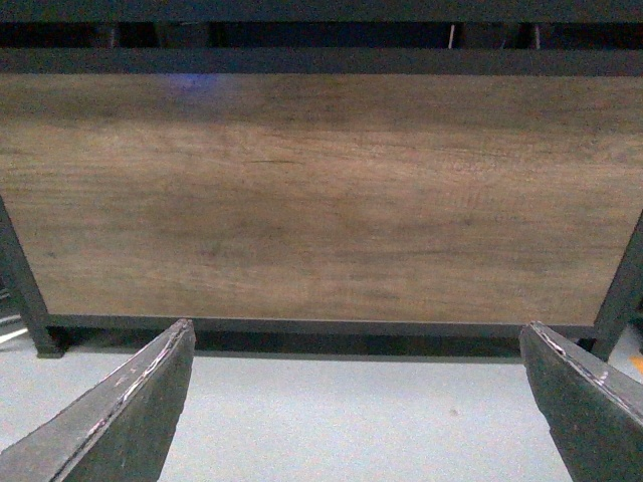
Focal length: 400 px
Q: Who is nearer to the camera, the spot at pixel 351,132 or the spot at pixel 116,259?
A: spot at pixel 351,132
Q: Is the spot at pixel 528,341 farther from the camera than the spot at pixel 355,85, or is it the other way around?
A: spot at pixel 355,85
Q: The spot at pixel 638,157 is how far from the camera? (in inches) Just the number.
A: 21
Q: Tell me the distance between the camera and the spot at pixel 174,395. (in inches) Just the number.
A: 4
Q: What's the camera's distance to the spot at pixel 104,384? (in inches) Just the number.
A: 3
